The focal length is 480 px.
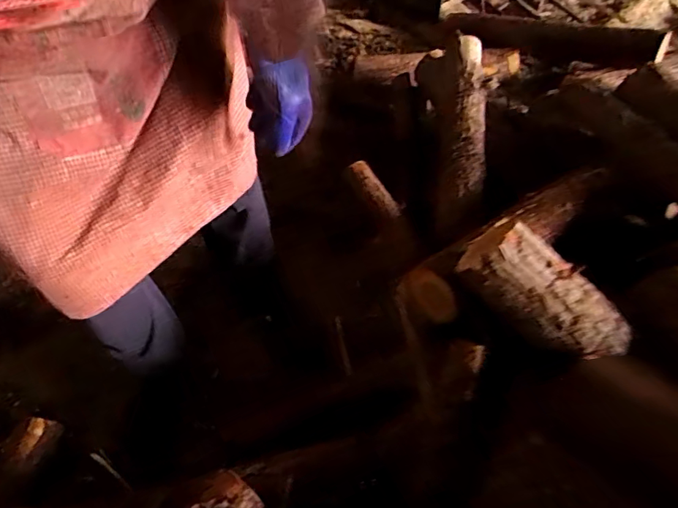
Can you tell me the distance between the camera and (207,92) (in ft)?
1.900

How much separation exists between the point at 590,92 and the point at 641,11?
0.977 metres

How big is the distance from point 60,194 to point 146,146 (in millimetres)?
117

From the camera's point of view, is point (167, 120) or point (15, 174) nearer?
point (15, 174)

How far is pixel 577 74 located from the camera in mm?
1433

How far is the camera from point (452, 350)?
767 mm

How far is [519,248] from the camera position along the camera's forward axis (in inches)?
27.02

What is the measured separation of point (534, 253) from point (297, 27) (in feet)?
1.428

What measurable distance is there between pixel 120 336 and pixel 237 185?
0.995ft

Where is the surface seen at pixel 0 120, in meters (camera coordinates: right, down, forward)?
(-0.340, -0.134, 0.456)

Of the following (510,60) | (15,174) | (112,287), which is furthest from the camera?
(510,60)

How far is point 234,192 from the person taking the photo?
2.452 feet

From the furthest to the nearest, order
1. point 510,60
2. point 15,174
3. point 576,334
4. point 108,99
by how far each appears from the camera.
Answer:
point 510,60, point 576,334, point 108,99, point 15,174

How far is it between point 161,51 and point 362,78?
120.8cm

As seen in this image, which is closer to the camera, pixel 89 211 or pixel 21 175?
pixel 21 175

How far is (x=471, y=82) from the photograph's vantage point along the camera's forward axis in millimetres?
1199

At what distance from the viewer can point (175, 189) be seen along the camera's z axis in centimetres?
65.5

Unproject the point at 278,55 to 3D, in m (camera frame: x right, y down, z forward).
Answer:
(-0.064, -0.208, 0.501)

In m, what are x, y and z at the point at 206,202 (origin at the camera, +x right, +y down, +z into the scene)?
(-0.202, -0.078, 0.712)

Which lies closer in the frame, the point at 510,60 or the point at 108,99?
the point at 108,99

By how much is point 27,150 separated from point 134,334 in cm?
36.6

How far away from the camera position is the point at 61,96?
0.496 m

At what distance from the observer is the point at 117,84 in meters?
0.529
